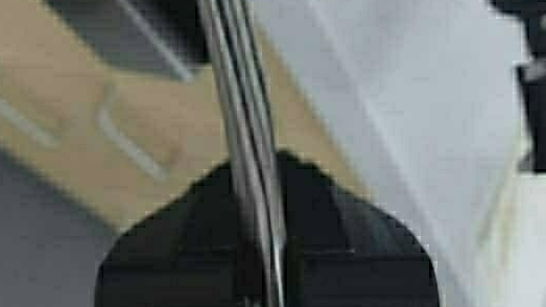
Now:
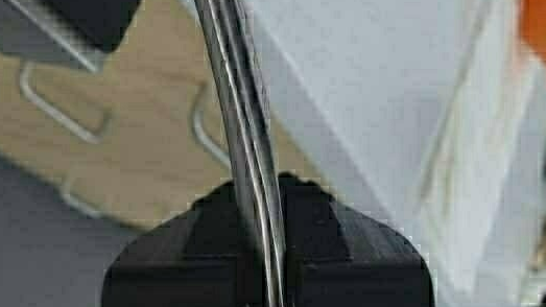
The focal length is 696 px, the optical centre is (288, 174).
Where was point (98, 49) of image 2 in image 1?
[195, 57]
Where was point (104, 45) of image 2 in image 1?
[200, 53]
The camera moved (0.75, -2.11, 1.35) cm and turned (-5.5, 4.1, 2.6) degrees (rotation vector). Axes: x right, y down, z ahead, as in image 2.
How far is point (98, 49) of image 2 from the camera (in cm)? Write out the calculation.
Same point in image 1: (195, 57)
Lens distortion: small
Without the rotation = (195, 57) rotated by (5.5, -4.1, -2.6) degrees = (134, -9)
Shift in y = -9 - 49 = -58 px
Pixels from centre = -9 - 174 = -183 px
Depth = (focal length × move down - pixels from centre × move ahead) / shift = (696 × (-2.11) - (-183) × 1.35) / (-58) = (-1468.56 - (-247.05)) / (-58) = -1221.51 / (-58) = 21.1 cm
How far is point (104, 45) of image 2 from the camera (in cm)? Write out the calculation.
Same point in image 1: (200, 53)
Lens distortion: small
Without the rotation = (200, 53) rotated by (5.5, -4.1, -2.6) degrees = (139, -14)
Shift in y = -14 - 45 = -59 px
Pixels from centre = -14 - 174 = -188 px
Depth = (focal length × move down - pixels from centre × move ahead) / shift = (696 × (-2.11) - (-188) × 1.35) / (-59) = (-1468.56 - (-253.8)) / (-59) = -1214.76 / (-59) = 20.6 cm
